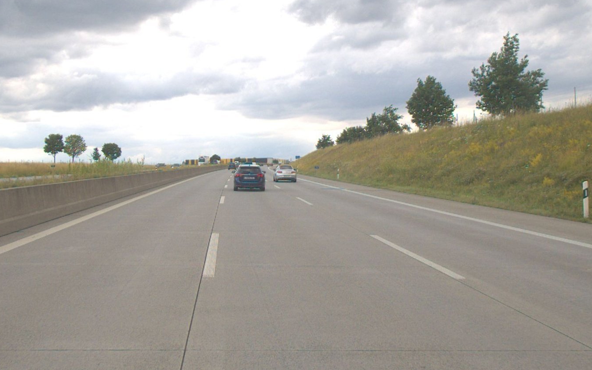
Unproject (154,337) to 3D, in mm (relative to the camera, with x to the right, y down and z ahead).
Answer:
(-1245, 1280, 6241)

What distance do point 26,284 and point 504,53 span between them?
66.4 meters

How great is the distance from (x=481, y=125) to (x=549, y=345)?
5610 centimetres

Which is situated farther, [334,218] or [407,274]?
[334,218]

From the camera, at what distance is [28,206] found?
54.4 feet

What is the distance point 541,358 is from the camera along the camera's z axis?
5758 mm

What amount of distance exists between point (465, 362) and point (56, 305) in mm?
4272

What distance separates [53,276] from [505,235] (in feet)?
33.2

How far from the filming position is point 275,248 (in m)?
12.8

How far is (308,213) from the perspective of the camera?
73.0 feet

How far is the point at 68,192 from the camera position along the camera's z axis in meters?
20.8

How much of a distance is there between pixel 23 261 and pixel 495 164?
118 feet

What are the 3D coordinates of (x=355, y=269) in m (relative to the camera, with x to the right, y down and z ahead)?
(0.86, 1.17, 10.39)

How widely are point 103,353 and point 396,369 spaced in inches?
90.5

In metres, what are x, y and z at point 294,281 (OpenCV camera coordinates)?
(-0.02, 1.20, 9.34)

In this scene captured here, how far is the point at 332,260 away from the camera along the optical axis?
449 inches

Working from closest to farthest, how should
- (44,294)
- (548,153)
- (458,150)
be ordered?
(44,294) → (548,153) → (458,150)

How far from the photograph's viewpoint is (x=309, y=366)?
18.0 ft

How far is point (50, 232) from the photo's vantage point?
15.2 meters

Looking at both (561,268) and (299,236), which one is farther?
(299,236)

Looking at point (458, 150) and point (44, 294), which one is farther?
point (458, 150)

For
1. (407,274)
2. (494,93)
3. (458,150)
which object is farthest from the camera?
(494,93)

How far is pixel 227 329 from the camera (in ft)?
21.6
